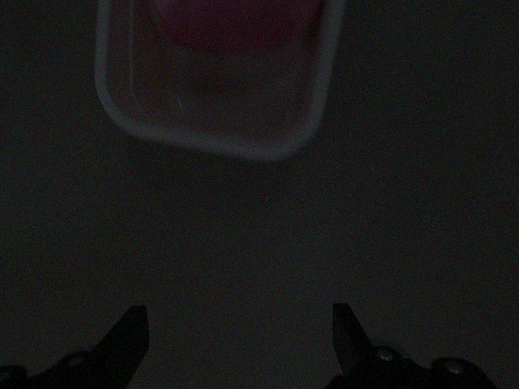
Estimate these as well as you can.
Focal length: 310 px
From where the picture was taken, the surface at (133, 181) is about 48.5cm away.
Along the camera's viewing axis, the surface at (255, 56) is 42.5cm out.
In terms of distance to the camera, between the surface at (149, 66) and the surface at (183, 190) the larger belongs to the surface at (183, 190).
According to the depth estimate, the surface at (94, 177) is 48.9cm from the camera.
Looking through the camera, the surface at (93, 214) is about 50.1cm away.
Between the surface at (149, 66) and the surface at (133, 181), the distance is 18.0cm.
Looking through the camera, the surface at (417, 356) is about 49.4cm away.
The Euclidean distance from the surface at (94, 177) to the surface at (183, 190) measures 14.3cm.
